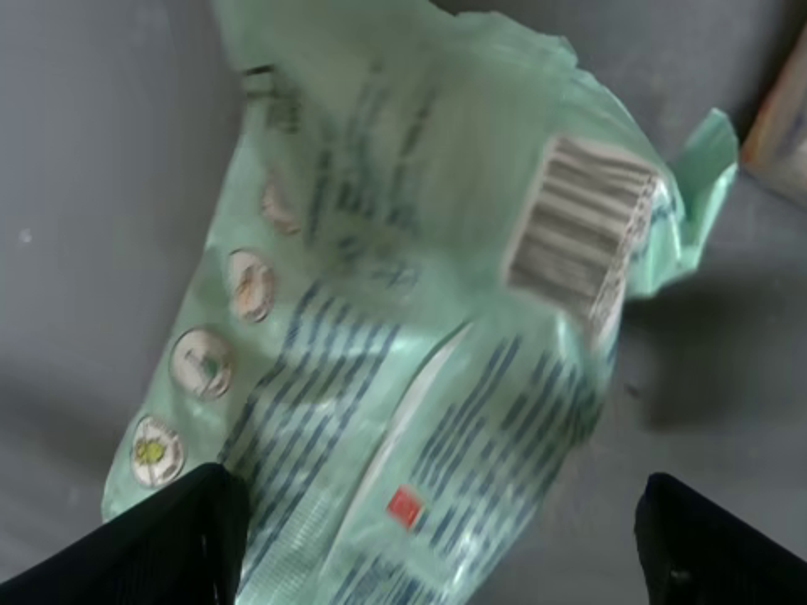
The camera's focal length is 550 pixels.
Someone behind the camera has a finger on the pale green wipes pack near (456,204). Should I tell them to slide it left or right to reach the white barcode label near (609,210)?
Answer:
right
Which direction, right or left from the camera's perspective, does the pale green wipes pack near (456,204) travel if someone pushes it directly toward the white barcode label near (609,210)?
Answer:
right
